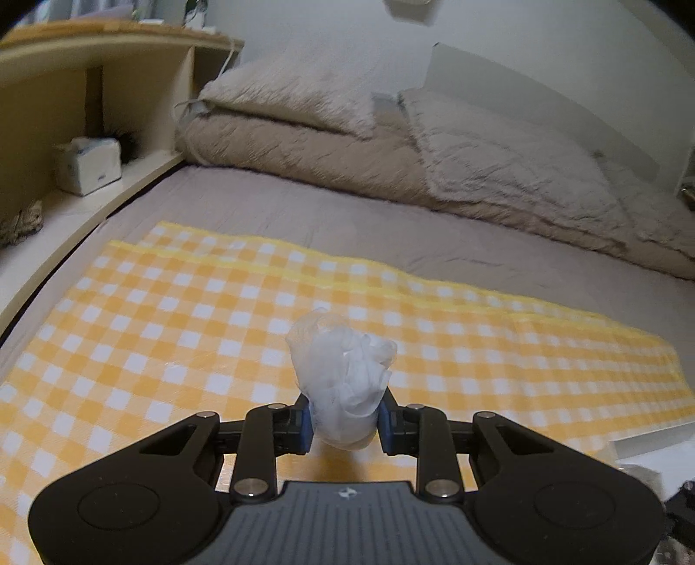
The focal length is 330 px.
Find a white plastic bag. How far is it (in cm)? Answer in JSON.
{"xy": [341, 365], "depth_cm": 12.8}
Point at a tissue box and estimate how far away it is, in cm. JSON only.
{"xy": [87, 163], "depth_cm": 35.9}
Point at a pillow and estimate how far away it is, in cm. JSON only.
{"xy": [307, 85], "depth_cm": 54.4}
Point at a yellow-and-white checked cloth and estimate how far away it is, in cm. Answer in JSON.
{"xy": [174, 326], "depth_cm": 27.6}
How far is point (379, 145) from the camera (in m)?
0.62
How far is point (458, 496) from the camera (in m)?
0.06
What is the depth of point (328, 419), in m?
0.13
